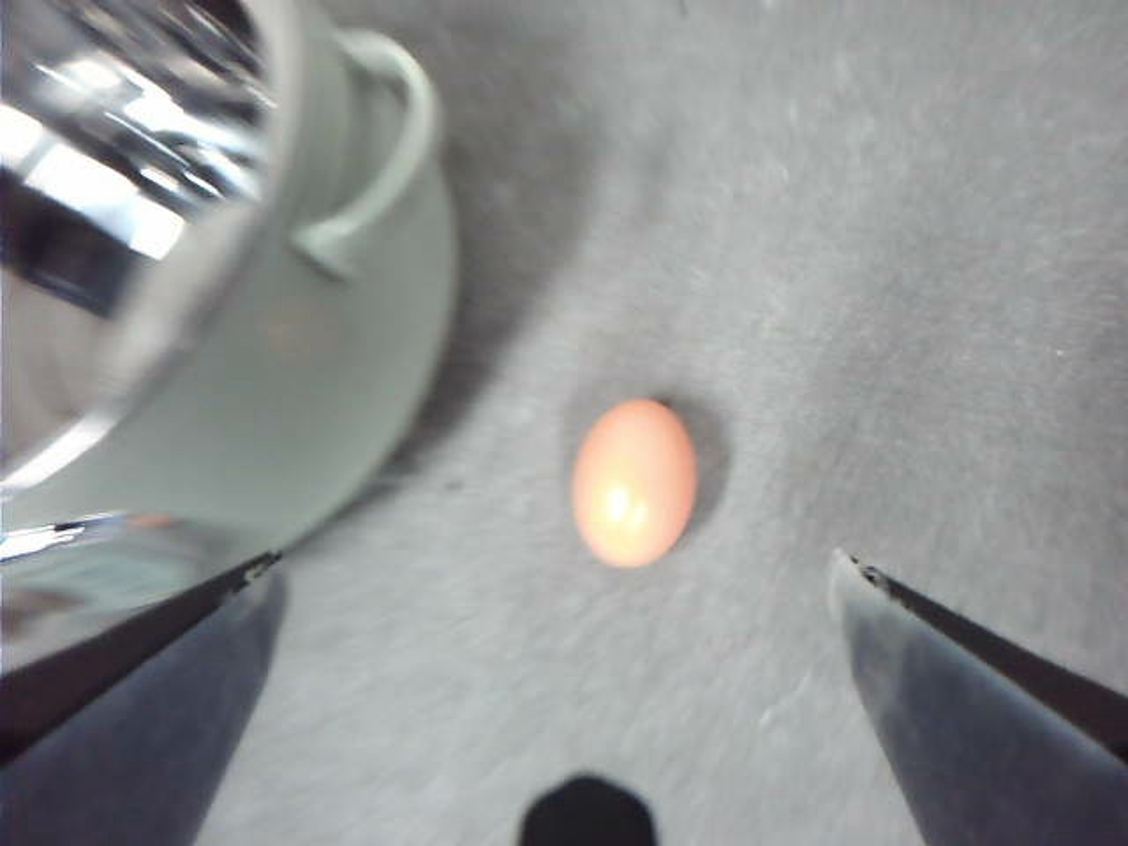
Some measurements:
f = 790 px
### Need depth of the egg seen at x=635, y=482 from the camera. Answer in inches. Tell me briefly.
The egg seen at x=635, y=482 appears at a camera distance of 10.5 in.

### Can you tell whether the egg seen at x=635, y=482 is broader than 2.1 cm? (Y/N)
Y

